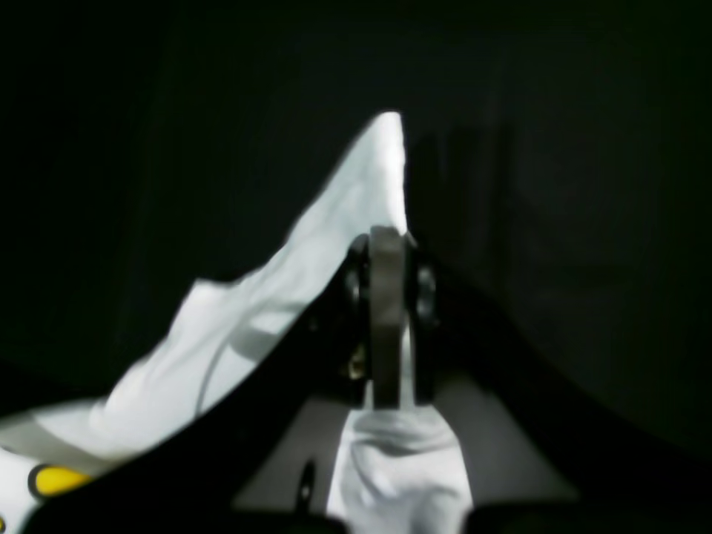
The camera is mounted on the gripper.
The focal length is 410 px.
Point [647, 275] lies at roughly 24 centimeters from the camera.
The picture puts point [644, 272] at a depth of 24 centimeters.
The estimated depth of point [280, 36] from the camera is 27 centimeters.
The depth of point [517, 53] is 26 centimeters.
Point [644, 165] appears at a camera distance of 25 centimeters.
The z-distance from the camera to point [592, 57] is 26 centimeters.
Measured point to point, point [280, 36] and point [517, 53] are 16 centimeters apart.
